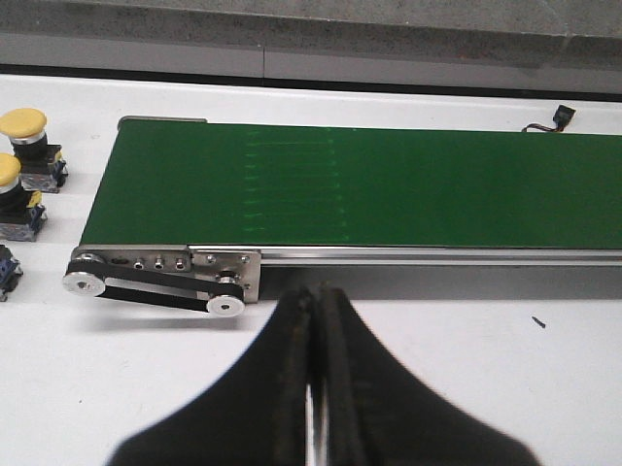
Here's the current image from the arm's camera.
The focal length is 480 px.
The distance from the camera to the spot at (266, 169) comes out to 41.3 cm.
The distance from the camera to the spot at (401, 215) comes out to 38.8 cm.
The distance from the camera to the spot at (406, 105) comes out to 62.7 cm.
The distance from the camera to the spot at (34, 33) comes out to 56.0 cm.
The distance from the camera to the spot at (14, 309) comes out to 37.6 cm.
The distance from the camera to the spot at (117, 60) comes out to 59.5 cm.
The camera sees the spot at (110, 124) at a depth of 54.1 cm.
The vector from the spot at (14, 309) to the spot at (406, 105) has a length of 48.5 cm.
